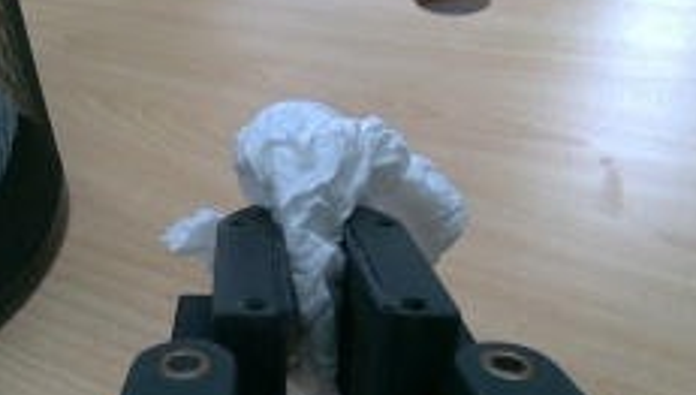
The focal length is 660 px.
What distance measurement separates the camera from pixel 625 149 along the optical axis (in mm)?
335

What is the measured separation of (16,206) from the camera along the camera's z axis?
0.275 meters

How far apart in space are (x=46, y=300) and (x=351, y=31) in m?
0.256

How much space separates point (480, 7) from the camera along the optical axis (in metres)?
0.448

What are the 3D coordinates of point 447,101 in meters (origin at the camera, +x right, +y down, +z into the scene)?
(0.051, -0.051, 0.364)

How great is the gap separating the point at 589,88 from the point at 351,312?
0.319 metres

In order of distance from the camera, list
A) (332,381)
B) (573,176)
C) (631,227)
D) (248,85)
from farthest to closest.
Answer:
1. (248,85)
2. (573,176)
3. (631,227)
4. (332,381)

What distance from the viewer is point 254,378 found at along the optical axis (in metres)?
0.075

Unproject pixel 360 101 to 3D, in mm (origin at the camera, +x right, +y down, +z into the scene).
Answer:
(5, -52, 365)

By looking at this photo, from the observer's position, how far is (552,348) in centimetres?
24.7

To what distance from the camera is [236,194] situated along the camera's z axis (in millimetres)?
308

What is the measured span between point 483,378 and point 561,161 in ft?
0.897

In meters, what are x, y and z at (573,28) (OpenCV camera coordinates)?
(0.133, -0.101, 0.421)

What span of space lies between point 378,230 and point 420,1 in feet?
1.299

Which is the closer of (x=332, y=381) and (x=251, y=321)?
(x=251, y=321)

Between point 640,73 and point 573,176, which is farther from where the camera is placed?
point 640,73

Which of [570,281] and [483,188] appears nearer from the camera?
[570,281]

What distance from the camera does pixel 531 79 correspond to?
1.247 feet

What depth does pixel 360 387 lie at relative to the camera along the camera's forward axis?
3.25 inches

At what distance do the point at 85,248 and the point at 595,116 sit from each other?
0.850 feet

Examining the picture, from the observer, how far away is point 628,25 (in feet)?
1.391

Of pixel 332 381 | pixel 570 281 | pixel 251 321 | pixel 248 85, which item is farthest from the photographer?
pixel 248 85
